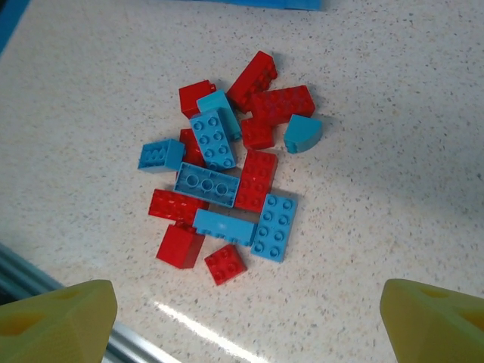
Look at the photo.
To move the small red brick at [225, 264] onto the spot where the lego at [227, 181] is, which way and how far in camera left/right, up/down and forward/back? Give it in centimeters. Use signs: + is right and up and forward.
[0.0, 8.4, 2.2]
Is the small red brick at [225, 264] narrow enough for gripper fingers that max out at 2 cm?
no
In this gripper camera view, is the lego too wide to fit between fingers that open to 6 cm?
no
